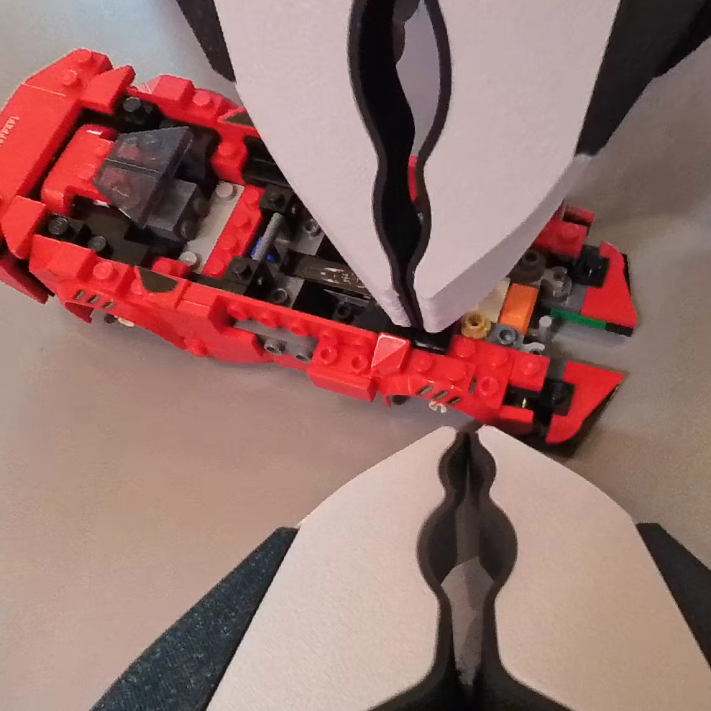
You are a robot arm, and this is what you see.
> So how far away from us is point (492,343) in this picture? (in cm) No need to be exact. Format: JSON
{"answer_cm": 15}
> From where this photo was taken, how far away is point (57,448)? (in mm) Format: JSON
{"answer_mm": 173}
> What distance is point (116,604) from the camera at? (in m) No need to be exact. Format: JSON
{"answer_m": 0.15}
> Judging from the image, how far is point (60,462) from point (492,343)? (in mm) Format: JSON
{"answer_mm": 119}
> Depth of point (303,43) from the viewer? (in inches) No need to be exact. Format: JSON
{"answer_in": 4}
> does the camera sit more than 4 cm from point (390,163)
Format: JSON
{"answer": true}
